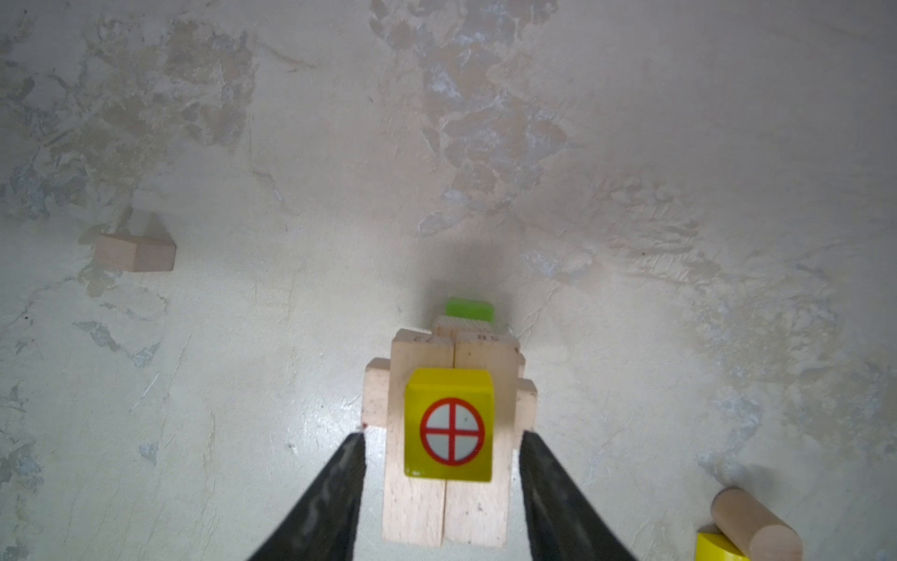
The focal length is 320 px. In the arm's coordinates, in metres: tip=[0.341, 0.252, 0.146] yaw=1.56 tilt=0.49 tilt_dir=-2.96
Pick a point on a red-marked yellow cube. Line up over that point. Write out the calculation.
Red-marked yellow cube: at (449, 427)
Spot straight below the gripper: (442, 443)
Gap right in the image ≈ 0.002 m
Gap up in the image ≈ 0.005 m
Image right, in the arm's axes = (cos(yaw), sin(yaw)) = (cos(1.56), sin(1.56)) = (0.011, 1.000)
Image up, in the arm's axes = (-sin(yaw), cos(yaw)) = (-1.000, 0.011)
Move = gap right × image right + gap up × image up = 0.002 × (0.011, 1.000) + 0.005 × (-1.000, 0.011) = (-0.005, 0.002) m
New position = tip + move = (0.341, 0.252) + (-0.005, 0.002) = (0.336, 0.254) m
Distance to move = √((-0.005)² + 0.002²) = 0.005 m
Lined up before moving (within 0.02 m)? 0.005 < 0.02, so yes
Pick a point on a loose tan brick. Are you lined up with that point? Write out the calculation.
Loose tan brick: at (134, 253)
Spot straight below the gripper: (442, 443)
Gap right in the image ≈ -0.215 m
Gap up in the image ≈ 0.067 m
Image right, in the arm's axes = (cos(yaw), sin(yaw)) = (cos(1.56), sin(1.56)) = (0.011, 1.000)
Image up, in the arm's axes = (-sin(yaw), cos(yaw)) = (-1.000, 0.011)
Move = gap right × image right + gap up × image up = -0.215 × (0.011, 1.000) + 0.067 × (-1.000, 0.011) = (-0.069, -0.214) m
New position = tip + move = (0.341, 0.252) + (-0.069, -0.214) = (0.272, 0.038) m
Distance to move = √((-0.069)² + (-0.214)²) = 0.225 m
Lined up (within 0.02 m)? 0.225 ≥ 0.02, so no
